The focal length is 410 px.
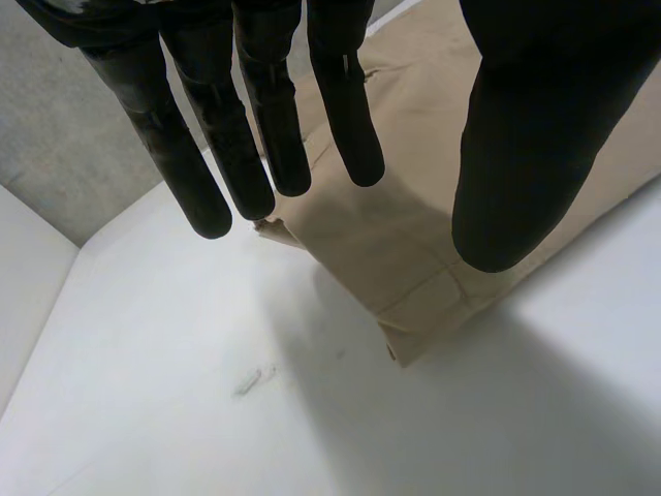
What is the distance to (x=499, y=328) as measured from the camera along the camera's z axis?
15.9cm

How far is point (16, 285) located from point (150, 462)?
414mm

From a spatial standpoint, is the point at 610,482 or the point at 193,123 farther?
the point at 193,123

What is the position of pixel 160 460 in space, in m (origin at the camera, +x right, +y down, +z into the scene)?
(-0.087, 0.106, 0.204)

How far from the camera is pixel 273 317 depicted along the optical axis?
0.238 metres

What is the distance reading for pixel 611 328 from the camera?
0.139 meters

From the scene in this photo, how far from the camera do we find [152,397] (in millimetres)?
246

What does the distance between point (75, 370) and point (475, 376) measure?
326 mm

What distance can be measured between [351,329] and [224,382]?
7.9 centimetres

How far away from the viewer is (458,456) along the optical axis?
134 mm

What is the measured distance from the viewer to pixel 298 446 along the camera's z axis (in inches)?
6.61

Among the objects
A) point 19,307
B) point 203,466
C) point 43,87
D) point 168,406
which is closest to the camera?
point 203,466

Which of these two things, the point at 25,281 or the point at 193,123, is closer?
the point at 25,281

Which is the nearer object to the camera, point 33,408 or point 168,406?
point 168,406

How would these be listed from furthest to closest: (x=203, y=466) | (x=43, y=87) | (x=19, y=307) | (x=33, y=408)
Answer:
1. (x=43, y=87)
2. (x=19, y=307)
3. (x=33, y=408)
4. (x=203, y=466)

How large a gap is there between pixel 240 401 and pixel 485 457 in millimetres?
121

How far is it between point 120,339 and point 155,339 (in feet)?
0.178

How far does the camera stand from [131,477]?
0.677ft

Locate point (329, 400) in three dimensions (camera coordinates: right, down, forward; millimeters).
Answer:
(-1, 65, 176)

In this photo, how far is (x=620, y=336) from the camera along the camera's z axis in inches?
5.34

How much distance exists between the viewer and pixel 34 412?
12.60 inches

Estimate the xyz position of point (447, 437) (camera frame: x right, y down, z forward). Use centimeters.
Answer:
(4.0, 6.5, 14.0)

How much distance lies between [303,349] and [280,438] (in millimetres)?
45
